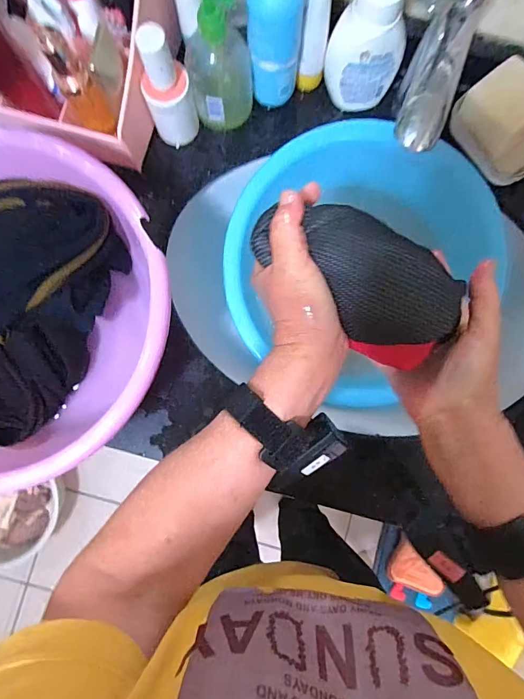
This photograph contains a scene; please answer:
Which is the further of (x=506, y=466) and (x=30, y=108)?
(x=30, y=108)

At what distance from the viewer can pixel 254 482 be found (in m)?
0.261

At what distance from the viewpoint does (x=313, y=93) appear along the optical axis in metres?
0.519

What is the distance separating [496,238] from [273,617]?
1.584 feet

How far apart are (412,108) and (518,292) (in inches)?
10.10

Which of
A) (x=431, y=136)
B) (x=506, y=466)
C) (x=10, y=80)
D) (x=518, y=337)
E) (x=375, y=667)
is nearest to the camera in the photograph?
(x=375, y=667)

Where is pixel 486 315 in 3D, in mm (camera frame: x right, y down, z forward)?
(158, -23, 276)

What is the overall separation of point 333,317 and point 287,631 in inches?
7.53

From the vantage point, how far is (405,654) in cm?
19.7

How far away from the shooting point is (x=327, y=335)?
267mm

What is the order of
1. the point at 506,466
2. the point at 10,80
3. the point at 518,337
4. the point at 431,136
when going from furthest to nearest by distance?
the point at 518,337 → the point at 10,80 → the point at 431,136 → the point at 506,466

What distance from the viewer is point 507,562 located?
247mm

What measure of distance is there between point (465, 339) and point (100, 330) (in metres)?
0.373

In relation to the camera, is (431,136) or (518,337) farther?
(518,337)

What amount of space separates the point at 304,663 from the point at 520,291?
47.4 cm

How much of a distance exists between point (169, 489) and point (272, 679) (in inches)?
4.56

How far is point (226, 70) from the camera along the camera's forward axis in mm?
449

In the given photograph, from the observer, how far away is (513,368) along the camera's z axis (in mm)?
476

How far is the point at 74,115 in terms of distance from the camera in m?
0.458

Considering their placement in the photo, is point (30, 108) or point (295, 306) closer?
point (295, 306)

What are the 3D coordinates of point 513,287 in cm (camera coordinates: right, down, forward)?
(30.9, -7.5, 48.4)

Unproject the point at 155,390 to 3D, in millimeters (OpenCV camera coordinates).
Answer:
(-122, 49, 459)

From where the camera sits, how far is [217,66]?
43.9 cm
